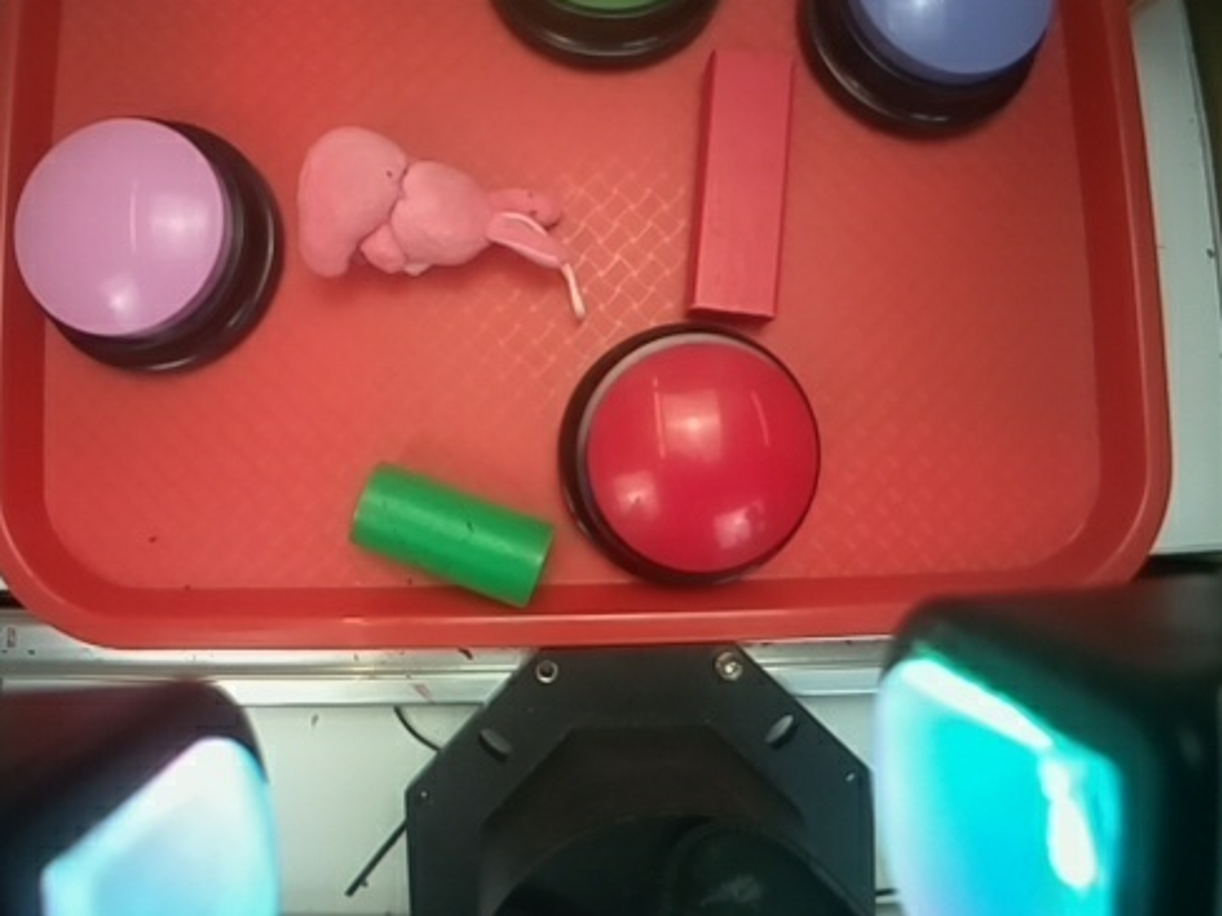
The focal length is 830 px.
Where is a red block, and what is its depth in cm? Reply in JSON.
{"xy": [741, 181], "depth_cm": 27.6}
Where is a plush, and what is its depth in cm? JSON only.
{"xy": [420, 219], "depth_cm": 25.2}
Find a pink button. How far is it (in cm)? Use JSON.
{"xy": [139, 239], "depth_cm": 25.3}
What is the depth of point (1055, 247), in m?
0.29
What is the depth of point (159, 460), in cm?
28.3
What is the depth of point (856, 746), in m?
0.28
